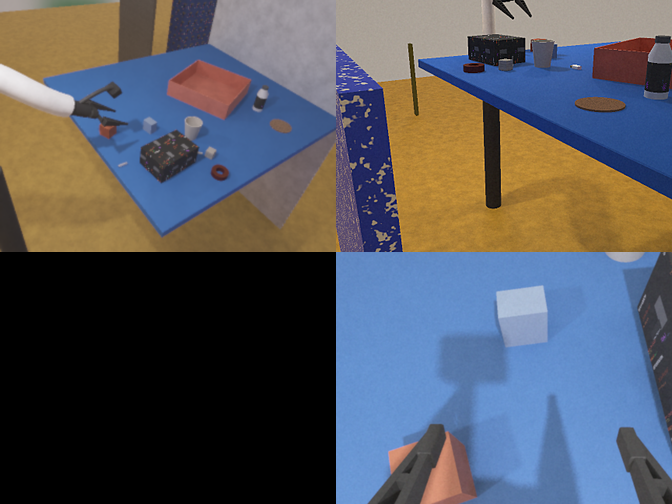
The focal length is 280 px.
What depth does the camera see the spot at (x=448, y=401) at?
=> 28.4 centimeters, roughly.
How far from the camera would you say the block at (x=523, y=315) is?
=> 26.0 centimeters, roughly.
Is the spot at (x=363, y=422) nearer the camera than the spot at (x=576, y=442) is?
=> no
